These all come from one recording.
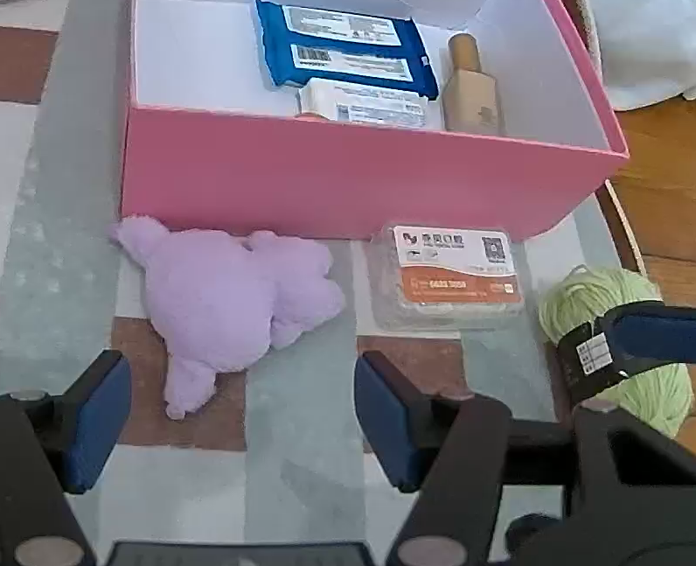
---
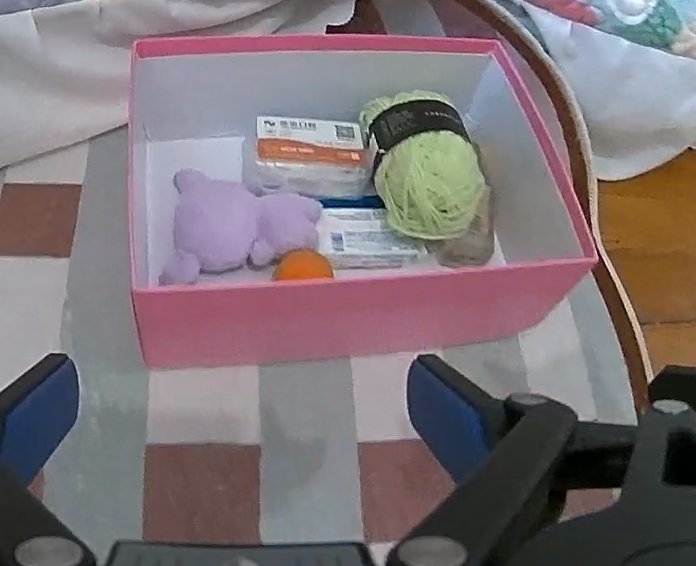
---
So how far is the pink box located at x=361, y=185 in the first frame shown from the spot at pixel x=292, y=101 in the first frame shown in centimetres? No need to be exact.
12 centimeters.
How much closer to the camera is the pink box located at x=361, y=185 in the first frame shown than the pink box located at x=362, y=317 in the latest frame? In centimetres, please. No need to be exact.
5 centimeters.
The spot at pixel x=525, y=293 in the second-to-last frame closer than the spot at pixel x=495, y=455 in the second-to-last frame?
No.
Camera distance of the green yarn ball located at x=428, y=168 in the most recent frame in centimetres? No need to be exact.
42 centimeters.
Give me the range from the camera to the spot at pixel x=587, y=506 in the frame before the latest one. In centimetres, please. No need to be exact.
7 centimeters.
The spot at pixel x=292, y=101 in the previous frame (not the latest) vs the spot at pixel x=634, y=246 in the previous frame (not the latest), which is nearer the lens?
The spot at pixel x=292, y=101 in the previous frame (not the latest).
